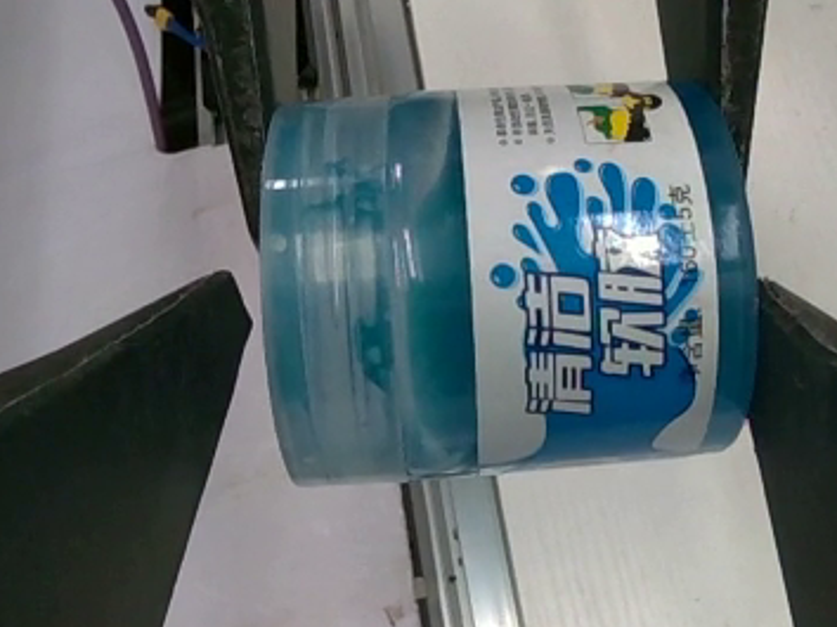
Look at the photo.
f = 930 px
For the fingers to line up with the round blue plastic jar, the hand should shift 0.4 centimetres right.
